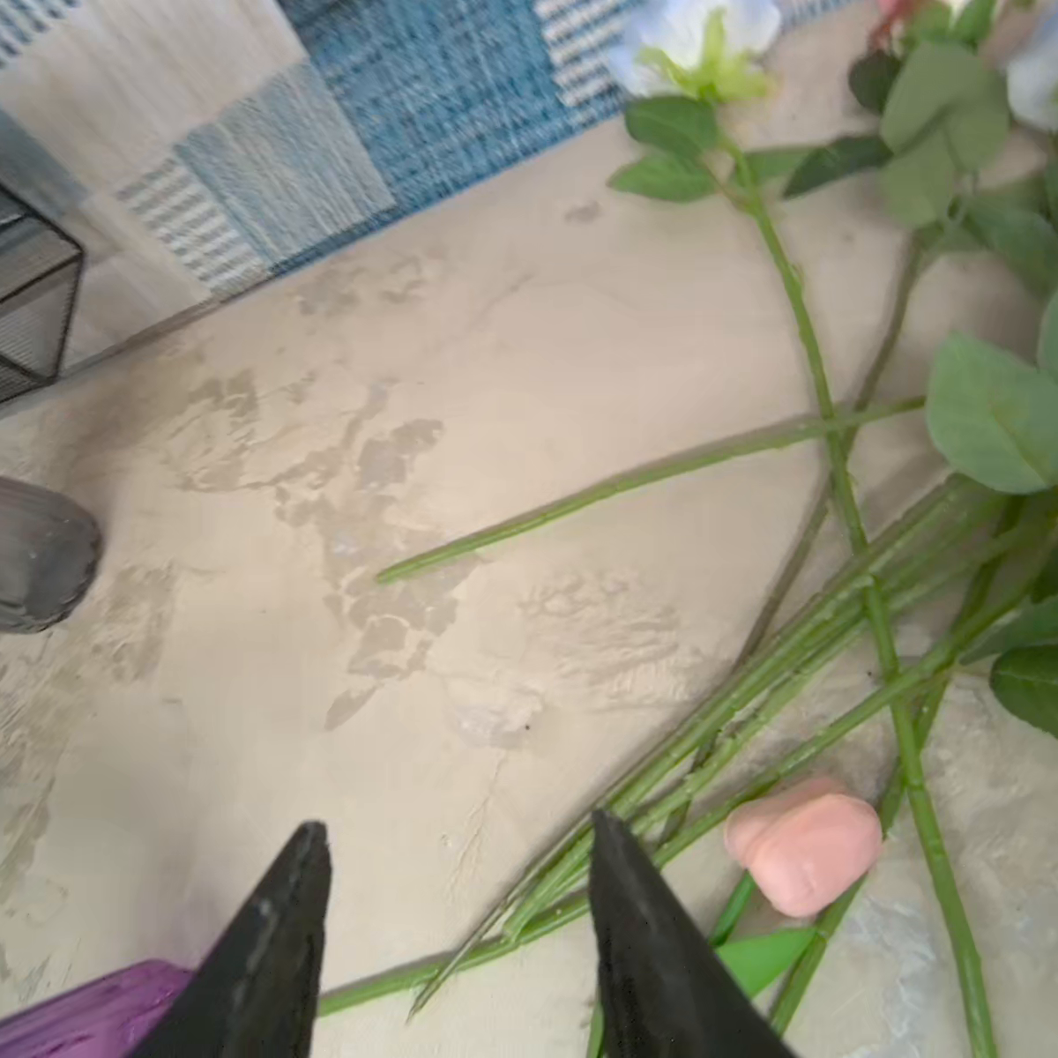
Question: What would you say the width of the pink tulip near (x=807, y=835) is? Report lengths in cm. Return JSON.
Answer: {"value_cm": 4.1}

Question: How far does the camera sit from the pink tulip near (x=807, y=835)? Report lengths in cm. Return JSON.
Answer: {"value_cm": 18.8}

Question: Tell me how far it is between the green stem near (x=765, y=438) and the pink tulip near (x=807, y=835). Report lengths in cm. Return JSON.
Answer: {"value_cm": 15.0}

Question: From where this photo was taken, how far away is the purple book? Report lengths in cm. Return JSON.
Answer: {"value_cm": 23.3}

